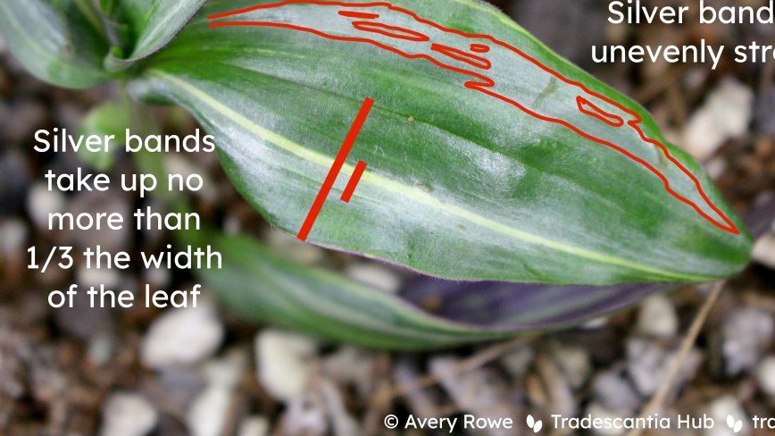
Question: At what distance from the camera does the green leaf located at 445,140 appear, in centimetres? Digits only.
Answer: 10.5

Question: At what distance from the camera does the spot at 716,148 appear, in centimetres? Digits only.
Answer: 15.8

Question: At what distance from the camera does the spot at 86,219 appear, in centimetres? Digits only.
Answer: 15.3

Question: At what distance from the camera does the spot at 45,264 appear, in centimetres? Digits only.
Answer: 15.2

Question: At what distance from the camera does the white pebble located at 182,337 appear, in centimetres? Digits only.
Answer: 14.8

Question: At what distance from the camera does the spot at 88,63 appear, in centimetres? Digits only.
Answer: 12.0

